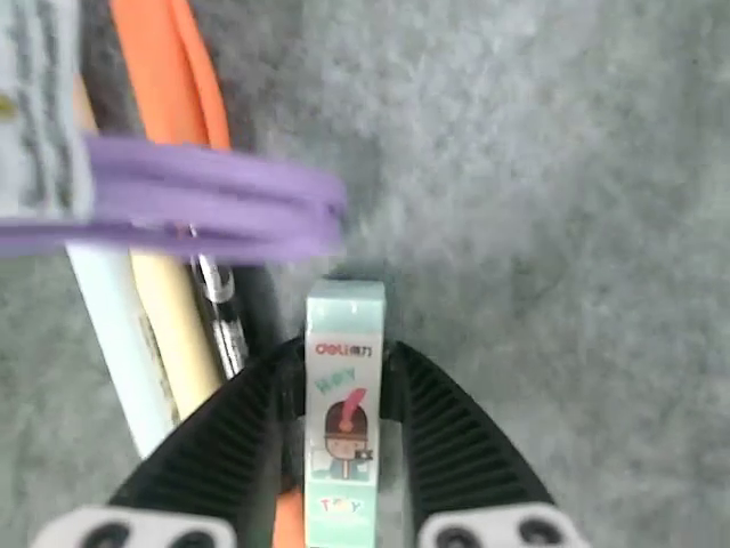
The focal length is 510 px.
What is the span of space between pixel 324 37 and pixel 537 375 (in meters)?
0.093

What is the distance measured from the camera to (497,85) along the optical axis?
112 millimetres

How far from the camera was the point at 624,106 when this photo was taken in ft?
0.374

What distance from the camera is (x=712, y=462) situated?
135 millimetres

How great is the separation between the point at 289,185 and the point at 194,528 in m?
0.059

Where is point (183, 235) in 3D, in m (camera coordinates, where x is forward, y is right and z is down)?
(0.097, -0.037, -0.007)

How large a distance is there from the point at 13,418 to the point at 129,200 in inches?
3.27

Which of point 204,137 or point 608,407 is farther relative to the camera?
point 608,407

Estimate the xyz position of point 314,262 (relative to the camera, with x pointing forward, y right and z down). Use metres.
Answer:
(0.120, -0.015, -0.003)

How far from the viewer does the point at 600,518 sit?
0.139m

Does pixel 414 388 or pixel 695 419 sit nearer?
pixel 414 388

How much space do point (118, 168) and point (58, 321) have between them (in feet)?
0.195

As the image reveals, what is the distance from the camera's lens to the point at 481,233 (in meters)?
0.120

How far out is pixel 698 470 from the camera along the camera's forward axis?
0.446ft

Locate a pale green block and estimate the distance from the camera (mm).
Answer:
(342,446), 114 mm

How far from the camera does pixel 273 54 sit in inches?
4.31

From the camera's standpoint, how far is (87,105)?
10.9cm
